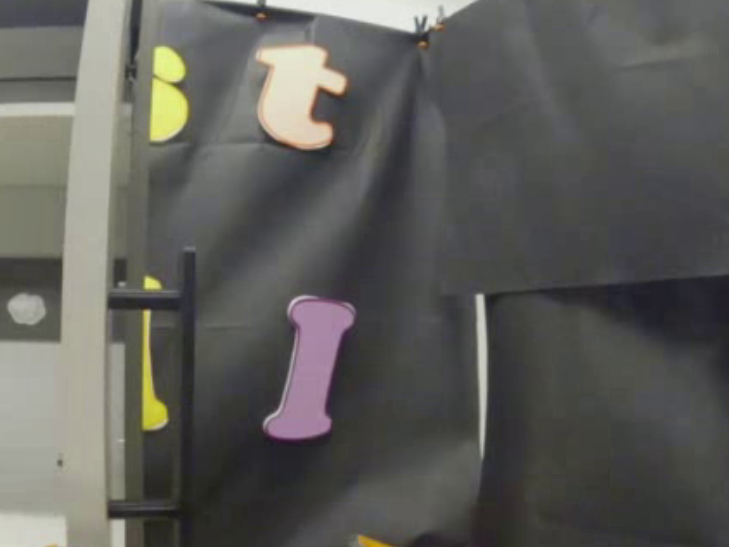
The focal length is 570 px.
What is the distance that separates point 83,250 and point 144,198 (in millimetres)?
247

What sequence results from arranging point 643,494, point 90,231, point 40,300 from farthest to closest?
point 643,494, point 40,300, point 90,231

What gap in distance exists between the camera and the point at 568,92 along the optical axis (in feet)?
2.79

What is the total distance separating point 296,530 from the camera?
36.50 inches

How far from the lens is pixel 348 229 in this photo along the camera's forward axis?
0.99 m

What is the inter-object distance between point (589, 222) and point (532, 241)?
0.371 feet

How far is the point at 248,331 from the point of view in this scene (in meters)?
0.91

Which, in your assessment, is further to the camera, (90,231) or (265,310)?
(265,310)

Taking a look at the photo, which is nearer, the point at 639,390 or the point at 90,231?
the point at 90,231

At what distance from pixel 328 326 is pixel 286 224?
0.21m

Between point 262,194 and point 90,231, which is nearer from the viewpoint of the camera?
point 90,231

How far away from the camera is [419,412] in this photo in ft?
3.35

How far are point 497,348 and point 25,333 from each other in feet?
2.54

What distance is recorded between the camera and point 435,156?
1094 millimetres

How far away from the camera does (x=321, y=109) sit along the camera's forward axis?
102.8 cm

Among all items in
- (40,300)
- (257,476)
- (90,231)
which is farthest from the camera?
(257,476)

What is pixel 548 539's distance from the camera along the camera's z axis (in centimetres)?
82.9

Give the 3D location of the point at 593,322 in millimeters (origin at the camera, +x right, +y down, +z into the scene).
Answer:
(371, 76, 830)

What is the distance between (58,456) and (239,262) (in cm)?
48.0

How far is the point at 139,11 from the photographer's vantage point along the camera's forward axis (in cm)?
41.6

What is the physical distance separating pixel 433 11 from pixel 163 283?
3.347ft

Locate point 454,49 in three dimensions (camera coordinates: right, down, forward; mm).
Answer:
(216, -520, 1061)

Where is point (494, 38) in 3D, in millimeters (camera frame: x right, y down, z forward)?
(284, -512, 979)
